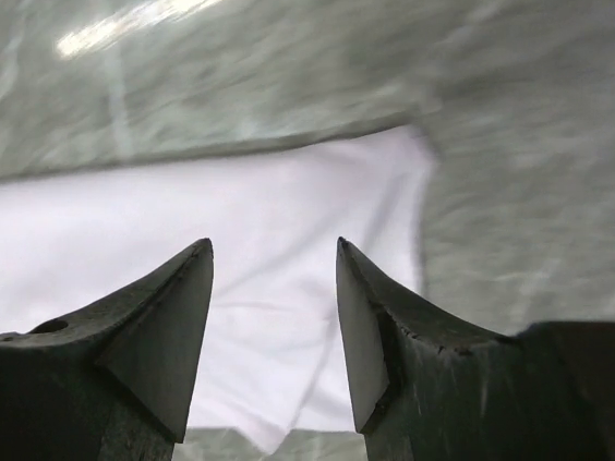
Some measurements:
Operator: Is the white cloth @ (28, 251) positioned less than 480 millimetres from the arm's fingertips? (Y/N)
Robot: Y
